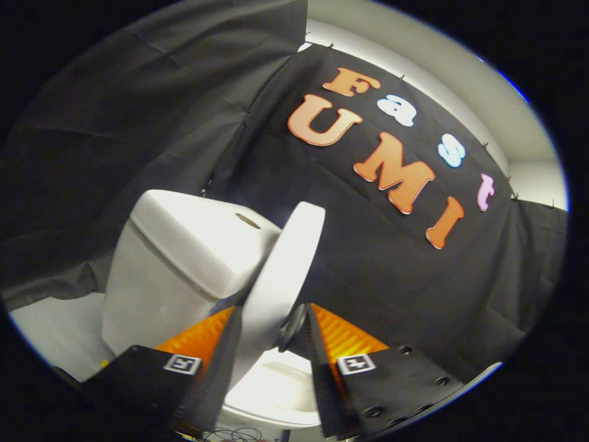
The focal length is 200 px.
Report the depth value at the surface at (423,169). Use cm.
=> Roughly 99.6 centimetres from the viewpoint.
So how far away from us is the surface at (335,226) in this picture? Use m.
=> It's roughly 1.089 metres from the lens.
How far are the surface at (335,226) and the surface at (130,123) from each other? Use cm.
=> ~125.7 centimetres
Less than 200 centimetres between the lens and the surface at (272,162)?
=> Yep.
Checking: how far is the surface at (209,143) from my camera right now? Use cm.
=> Looks like 105.5 centimetres.
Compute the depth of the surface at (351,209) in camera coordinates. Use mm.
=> Maybe 1075 millimetres.
